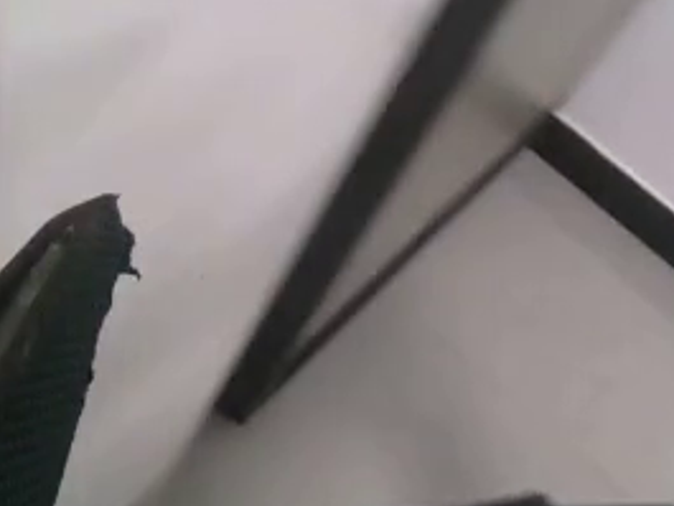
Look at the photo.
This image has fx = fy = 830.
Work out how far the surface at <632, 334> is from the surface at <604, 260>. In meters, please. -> About 0.122 m
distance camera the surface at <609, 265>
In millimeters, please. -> About 1182 mm
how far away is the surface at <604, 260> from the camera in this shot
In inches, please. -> About 46.7 in
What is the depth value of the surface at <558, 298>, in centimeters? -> About 110.3 cm
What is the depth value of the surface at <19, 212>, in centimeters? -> About 20.1 cm
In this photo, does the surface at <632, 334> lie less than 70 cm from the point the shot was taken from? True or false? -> False
